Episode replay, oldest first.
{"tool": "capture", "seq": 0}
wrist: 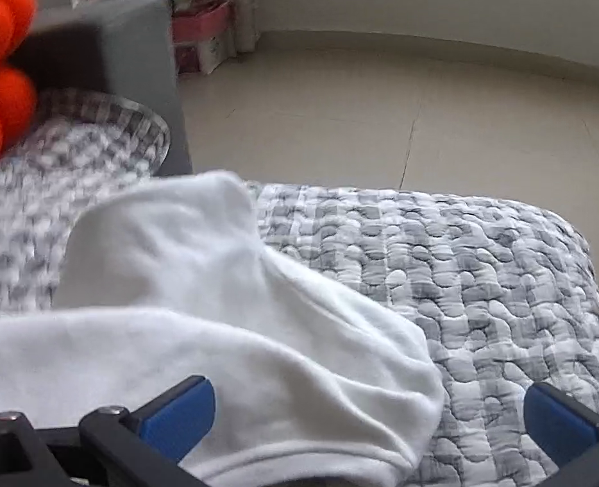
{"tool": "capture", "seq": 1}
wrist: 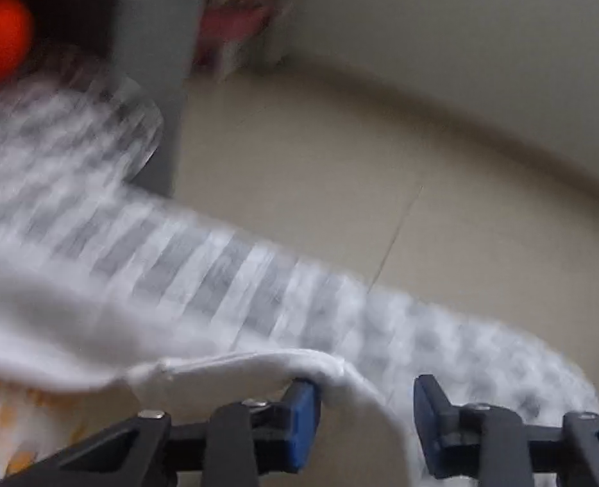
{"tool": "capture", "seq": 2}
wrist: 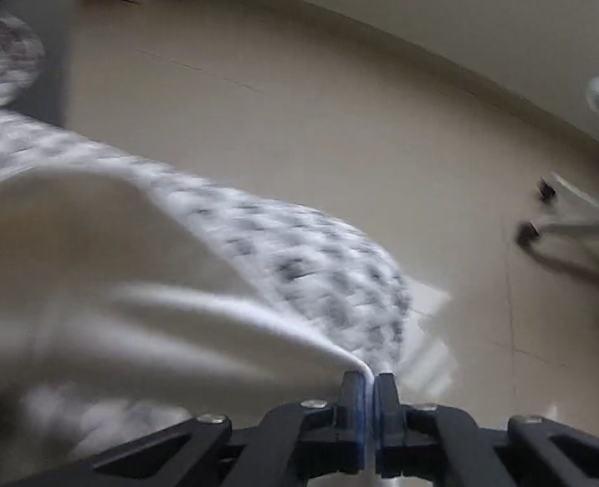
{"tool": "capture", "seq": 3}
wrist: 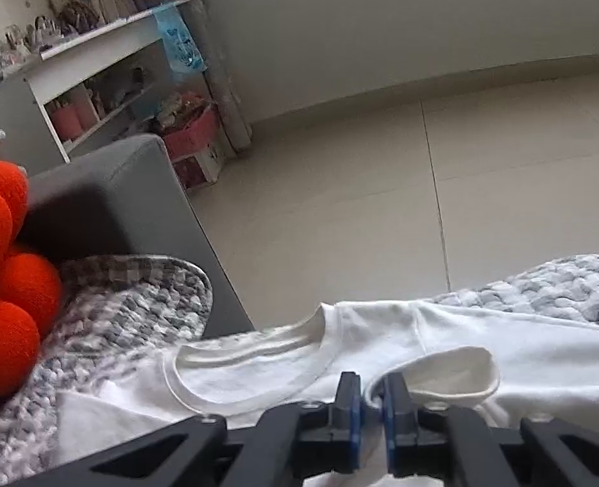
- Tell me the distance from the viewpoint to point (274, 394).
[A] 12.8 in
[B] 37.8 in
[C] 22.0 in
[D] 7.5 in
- [A] 12.8 in
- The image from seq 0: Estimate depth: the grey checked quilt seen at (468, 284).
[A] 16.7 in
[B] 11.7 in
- [B] 11.7 in
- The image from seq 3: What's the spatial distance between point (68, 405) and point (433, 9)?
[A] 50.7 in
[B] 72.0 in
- [B] 72.0 in
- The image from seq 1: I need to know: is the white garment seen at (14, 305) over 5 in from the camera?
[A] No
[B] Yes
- [B] Yes
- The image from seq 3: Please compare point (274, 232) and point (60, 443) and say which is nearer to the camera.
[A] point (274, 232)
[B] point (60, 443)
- [B] point (60, 443)
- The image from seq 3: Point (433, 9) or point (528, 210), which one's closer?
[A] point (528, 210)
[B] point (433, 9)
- [A] point (528, 210)
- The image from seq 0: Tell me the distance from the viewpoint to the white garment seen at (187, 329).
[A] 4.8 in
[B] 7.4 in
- [B] 7.4 in
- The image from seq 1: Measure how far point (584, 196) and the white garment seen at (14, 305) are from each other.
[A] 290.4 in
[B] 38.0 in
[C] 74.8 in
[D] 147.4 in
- [C] 74.8 in
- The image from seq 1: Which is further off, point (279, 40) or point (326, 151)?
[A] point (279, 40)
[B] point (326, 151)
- [A] point (279, 40)
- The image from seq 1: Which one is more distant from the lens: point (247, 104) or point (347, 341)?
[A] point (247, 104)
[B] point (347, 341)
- [A] point (247, 104)
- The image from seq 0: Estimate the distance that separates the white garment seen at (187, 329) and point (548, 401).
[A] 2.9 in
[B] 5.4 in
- [B] 5.4 in
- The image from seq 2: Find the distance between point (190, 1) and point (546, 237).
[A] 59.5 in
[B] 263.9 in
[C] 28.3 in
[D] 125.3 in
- [A] 59.5 in
